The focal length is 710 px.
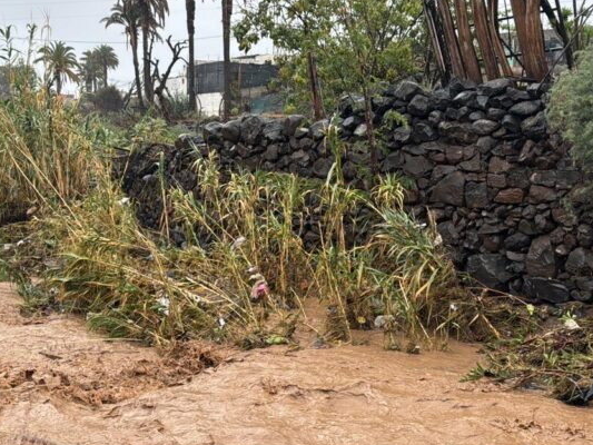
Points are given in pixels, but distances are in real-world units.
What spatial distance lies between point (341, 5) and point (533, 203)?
5.99m

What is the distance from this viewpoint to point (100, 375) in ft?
14.3

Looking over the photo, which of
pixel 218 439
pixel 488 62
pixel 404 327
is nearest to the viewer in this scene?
pixel 218 439

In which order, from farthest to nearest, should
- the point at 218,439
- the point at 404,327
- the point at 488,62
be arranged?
the point at 488,62
the point at 404,327
the point at 218,439

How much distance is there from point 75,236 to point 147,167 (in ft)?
9.36

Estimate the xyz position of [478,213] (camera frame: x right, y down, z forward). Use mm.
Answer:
(1497, -80, 5877)

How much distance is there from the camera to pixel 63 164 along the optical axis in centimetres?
844

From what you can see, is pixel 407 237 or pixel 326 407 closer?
pixel 326 407

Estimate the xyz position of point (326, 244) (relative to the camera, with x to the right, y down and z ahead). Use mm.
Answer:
(260, 187, 6200)

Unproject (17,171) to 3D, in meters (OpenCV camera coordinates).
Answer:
(-3.40, -0.62, 8.58)

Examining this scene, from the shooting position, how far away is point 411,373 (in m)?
4.31

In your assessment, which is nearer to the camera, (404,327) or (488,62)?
(404,327)

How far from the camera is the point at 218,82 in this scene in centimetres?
3317

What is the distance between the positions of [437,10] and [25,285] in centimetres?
456

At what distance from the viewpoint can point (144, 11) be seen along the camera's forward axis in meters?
30.4

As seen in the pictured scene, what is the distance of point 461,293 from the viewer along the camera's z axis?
5298 mm

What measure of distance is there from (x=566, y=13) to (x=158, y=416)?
16.1 feet

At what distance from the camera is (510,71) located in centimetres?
600

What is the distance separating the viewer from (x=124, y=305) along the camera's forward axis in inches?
214

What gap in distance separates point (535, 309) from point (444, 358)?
44.1 inches

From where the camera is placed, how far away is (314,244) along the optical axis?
655 centimetres

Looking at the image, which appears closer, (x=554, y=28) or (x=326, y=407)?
(x=326, y=407)

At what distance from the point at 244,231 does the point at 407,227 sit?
1542 millimetres
